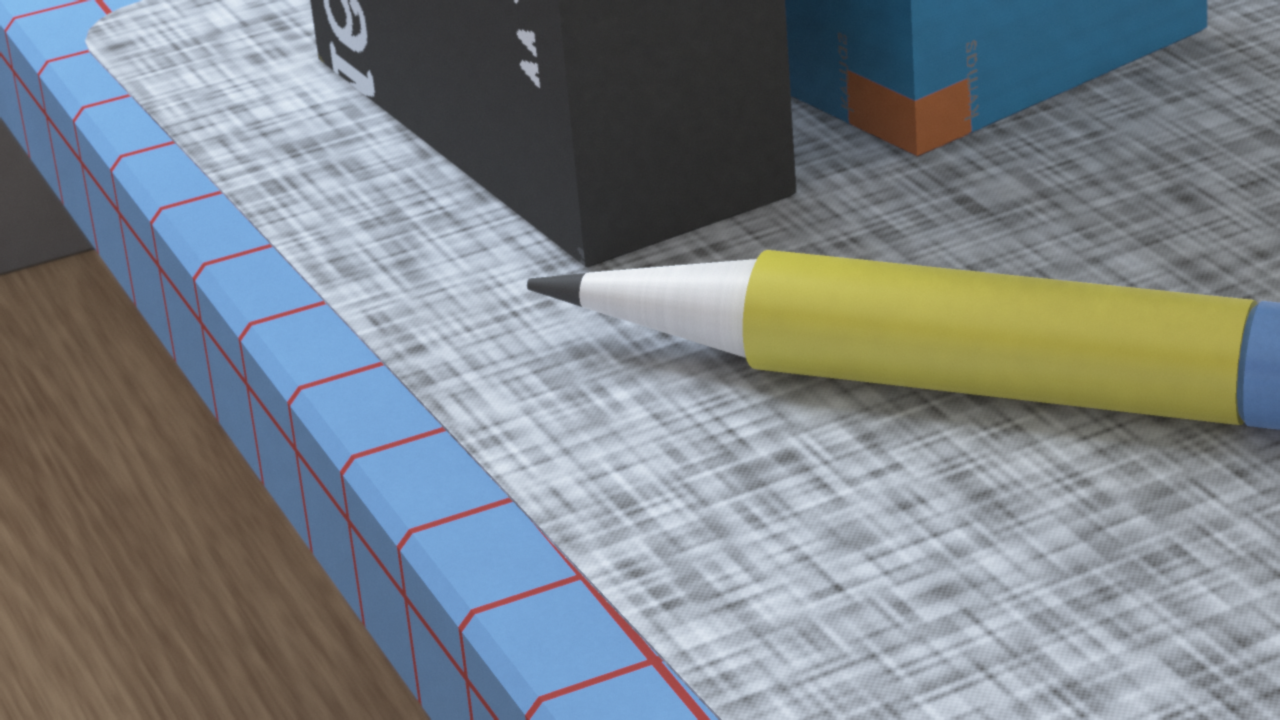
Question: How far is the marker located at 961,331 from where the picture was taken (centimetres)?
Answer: 44.2cm

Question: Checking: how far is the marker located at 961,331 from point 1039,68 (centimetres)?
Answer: 9.3cm

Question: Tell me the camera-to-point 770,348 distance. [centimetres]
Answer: 45.2cm

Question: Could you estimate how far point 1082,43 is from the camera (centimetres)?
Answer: 52.7cm

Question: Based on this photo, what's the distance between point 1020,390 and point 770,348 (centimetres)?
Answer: 3.5cm

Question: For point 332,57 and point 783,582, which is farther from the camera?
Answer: point 332,57

